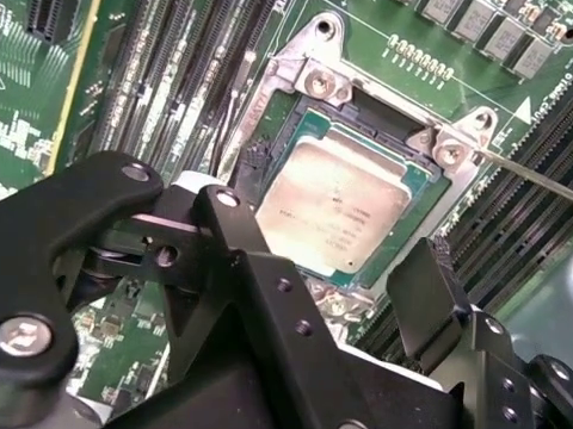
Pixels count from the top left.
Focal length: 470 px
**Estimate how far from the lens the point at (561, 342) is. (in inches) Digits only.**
6.3

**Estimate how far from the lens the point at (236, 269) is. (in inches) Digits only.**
3.6

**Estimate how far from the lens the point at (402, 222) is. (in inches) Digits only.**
6.5

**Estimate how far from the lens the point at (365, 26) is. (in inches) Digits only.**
5.2

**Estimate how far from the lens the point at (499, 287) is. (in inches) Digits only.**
6.9

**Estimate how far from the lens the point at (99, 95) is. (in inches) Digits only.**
5.3

